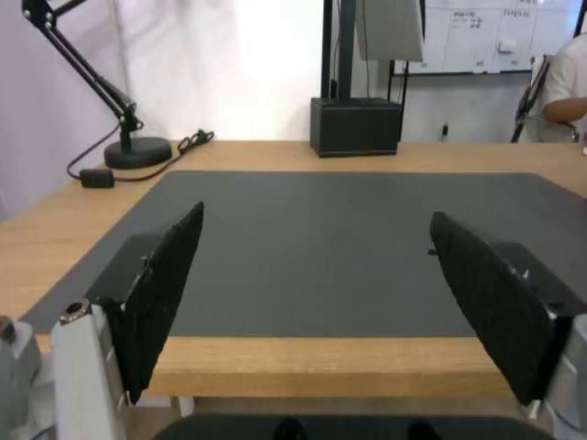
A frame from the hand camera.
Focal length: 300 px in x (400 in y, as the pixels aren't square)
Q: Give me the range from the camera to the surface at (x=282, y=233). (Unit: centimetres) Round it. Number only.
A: 42
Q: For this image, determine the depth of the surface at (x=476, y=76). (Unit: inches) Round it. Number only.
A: 110
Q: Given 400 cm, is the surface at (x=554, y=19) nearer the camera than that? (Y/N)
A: Y
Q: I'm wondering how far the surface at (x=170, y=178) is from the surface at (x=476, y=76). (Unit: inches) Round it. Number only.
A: 123
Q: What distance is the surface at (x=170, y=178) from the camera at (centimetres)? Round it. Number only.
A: 59
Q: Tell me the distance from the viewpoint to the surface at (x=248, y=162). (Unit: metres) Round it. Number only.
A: 0.69
